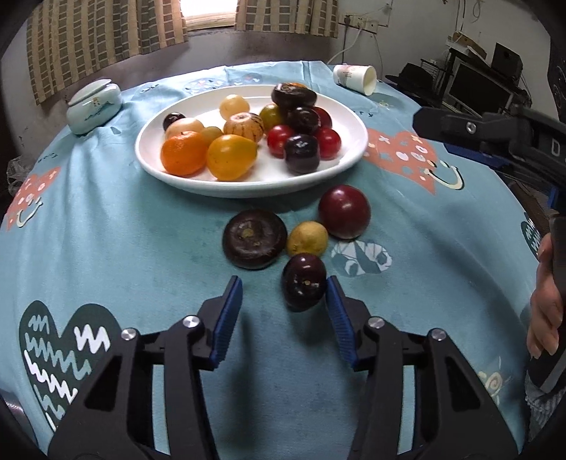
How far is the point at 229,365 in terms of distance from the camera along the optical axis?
10.5 centimetres

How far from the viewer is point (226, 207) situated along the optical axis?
172mm

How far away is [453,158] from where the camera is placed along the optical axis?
252 millimetres

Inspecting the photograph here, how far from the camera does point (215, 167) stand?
0.161 meters

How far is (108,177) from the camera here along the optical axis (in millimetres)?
187

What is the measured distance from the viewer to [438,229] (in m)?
0.171

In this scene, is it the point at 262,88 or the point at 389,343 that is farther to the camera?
the point at 262,88

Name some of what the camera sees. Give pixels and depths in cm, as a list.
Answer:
- blue tablecloth (122,241): 14.5 cm
- big red plum (344,212): 14.3 cm
- flat dark fruit (254,238): 13.3 cm
- dark purple plum (303,282): 11.1 cm

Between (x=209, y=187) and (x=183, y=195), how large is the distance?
5.8 cm

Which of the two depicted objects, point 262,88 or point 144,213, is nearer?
point 144,213

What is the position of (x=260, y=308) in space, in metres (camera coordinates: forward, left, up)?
(0.128, 0.014, -0.048)

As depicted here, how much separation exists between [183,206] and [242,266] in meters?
0.080

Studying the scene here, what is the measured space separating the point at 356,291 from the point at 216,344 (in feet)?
0.329

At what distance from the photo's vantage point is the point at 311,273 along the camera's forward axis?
112 millimetres

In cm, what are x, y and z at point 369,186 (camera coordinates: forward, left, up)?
(19.7, -8.4, 4.2)

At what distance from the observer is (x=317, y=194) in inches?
7.27

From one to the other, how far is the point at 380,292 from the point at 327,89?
386 mm
